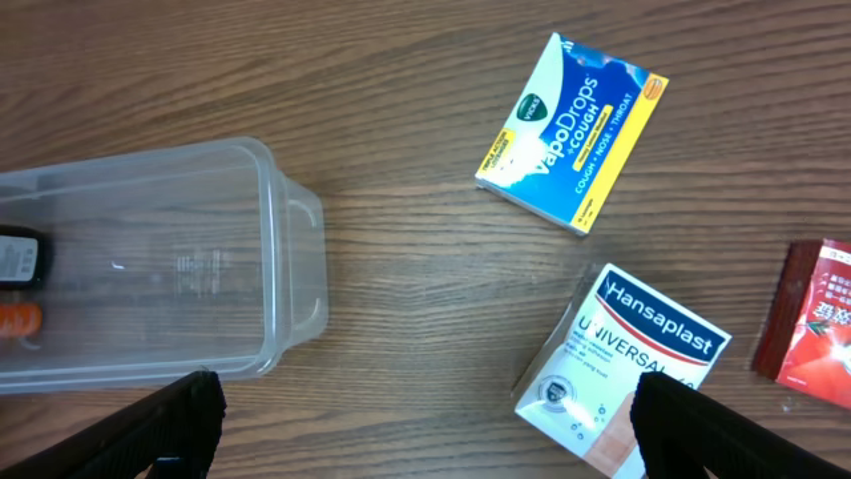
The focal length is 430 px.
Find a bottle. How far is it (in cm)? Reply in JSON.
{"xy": [21, 240], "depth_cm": 35.0}
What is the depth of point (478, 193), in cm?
31.4
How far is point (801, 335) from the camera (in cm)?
24.0
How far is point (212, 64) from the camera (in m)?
0.37
